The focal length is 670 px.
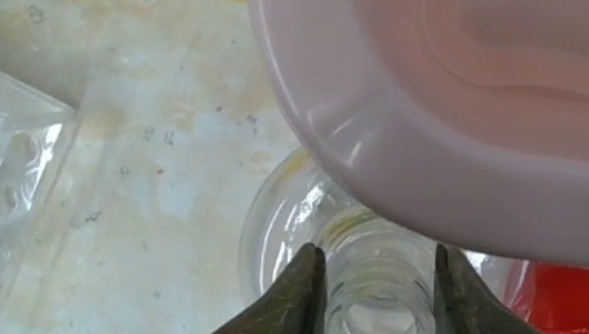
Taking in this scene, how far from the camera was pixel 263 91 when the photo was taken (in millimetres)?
221

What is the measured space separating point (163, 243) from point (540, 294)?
0.125 metres

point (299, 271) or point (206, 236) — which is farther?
point (206, 236)

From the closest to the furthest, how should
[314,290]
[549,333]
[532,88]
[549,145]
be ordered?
[549,145], [314,290], [549,333], [532,88]

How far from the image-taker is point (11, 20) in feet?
0.765

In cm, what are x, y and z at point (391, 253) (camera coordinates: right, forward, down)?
(2.4, 16.3, 2.1)

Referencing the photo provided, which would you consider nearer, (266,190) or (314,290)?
(314,290)

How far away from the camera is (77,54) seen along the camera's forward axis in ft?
0.756

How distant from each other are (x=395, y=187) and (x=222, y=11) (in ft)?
0.522

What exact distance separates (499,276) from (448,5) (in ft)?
0.276

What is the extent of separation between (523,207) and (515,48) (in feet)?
0.475

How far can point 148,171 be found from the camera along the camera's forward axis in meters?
0.231

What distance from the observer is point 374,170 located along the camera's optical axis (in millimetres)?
74

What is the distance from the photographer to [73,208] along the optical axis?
23.8 centimetres

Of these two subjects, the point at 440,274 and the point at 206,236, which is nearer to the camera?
the point at 440,274

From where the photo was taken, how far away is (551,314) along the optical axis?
175 mm

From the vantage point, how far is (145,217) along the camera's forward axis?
0.234 meters

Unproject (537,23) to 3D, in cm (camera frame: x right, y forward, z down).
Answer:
(7.6, 19.8, -4.5)

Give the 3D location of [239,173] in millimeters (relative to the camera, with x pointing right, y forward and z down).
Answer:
(-17, 226, 2)

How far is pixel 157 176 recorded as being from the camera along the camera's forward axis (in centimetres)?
23.1

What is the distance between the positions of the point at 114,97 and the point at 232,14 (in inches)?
1.89

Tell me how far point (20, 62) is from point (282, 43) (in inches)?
7.28

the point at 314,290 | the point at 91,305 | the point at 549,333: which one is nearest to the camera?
the point at 314,290
